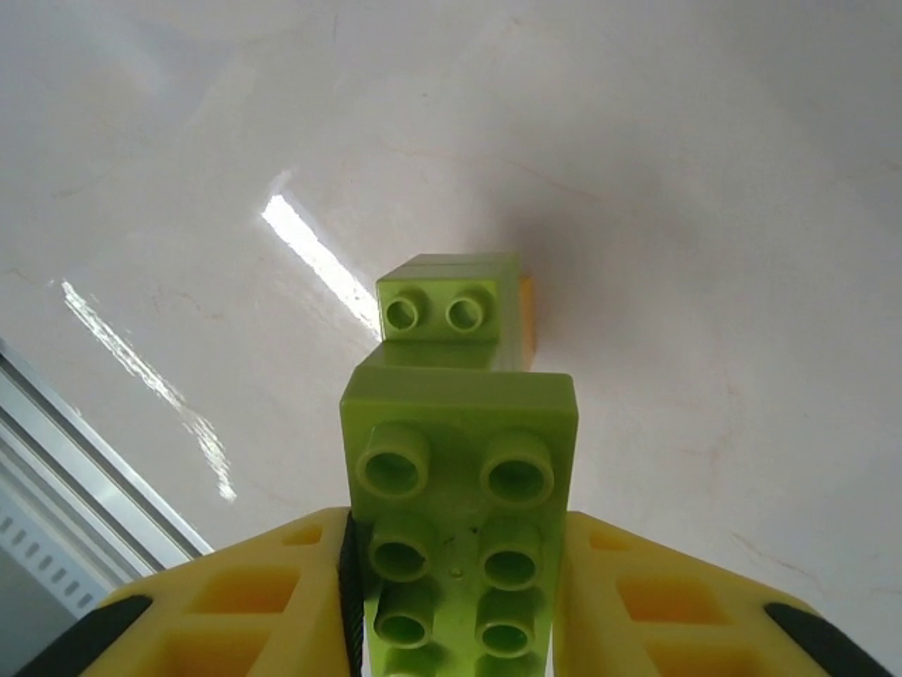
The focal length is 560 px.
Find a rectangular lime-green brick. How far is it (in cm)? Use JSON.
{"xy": [458, 454], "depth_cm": 7.7}
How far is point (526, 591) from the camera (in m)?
0.085
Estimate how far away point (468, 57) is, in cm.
18.8
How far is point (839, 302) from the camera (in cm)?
18.4
